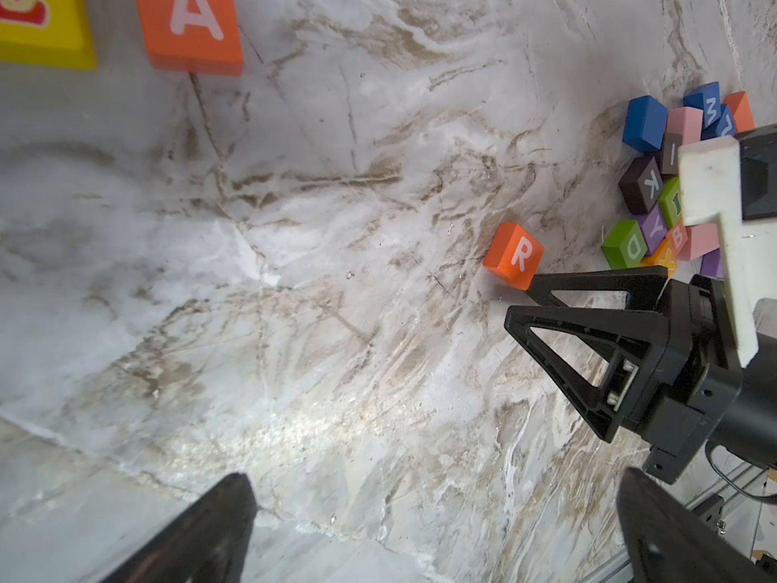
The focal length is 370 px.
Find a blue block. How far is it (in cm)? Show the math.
Location: (649, 116)
Edges: (626, 120), (665, 127)
Apparent size = √((665 − 626)² + (127 − 120)²) = 40 px
Physical size ≈ 3.1 cm
Distance from the camera = focal length × physical size ÷ apparent size = 370 × 3.1 ÷ 40 = 28.7 cm
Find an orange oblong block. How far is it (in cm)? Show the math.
Location: (515, 253)
Edges: (503, 279), (526, 231)
Apparent size = √((526 − 503)² + (279 − 231)²) = 53 px
Physical size ≈ 3.1 cm
Distance from the camera = focal length × physical size ÷ apparent size = 370 × 3.1 ÷ 53 = 21.6 cm
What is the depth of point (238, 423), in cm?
16.6
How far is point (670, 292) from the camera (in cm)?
19.8
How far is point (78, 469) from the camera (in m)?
0.14
